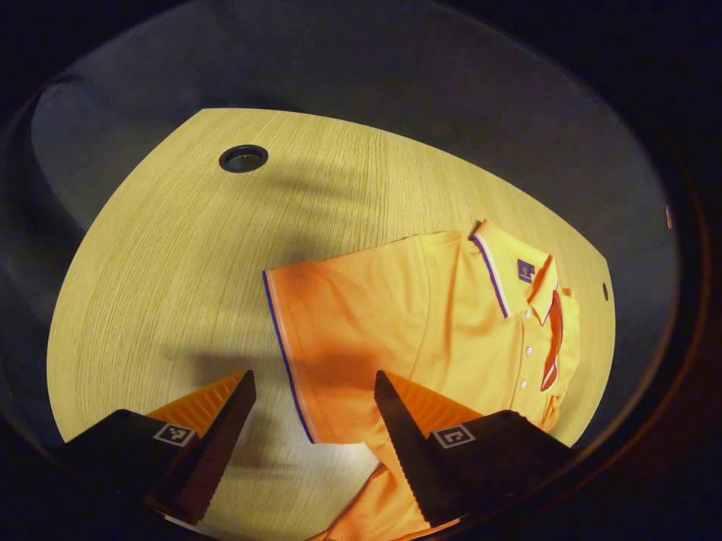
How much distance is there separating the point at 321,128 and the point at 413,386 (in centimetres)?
33.6

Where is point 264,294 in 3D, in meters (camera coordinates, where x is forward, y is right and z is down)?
(0.173, -0.074, 0.021)

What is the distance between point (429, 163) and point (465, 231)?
11.9 centimetres

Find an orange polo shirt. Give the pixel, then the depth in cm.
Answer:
(435, 315), 19.5 cm

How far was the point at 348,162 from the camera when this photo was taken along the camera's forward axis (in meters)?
0.250

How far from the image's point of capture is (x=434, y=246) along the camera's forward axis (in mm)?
219

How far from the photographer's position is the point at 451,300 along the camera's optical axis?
20.3cm

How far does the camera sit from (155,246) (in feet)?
0.514

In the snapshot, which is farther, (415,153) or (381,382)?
(415,153)

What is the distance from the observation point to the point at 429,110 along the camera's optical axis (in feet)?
0.834

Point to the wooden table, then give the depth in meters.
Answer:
(172, 255), 0.160 meters

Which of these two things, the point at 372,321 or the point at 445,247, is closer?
the point at 372,321

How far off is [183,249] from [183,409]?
15.2 cm

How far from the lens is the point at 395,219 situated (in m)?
0.234

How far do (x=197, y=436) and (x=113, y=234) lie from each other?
239 millimetres

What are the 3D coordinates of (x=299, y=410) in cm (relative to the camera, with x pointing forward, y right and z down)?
(14.4, -3.9, 11.6)

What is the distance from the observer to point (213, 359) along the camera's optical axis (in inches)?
5.62

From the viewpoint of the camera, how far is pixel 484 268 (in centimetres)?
22.8

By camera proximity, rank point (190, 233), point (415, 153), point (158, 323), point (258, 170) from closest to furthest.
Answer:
point (158, 323) < point (190, 233) < point (258, 170) < point (415, 153)
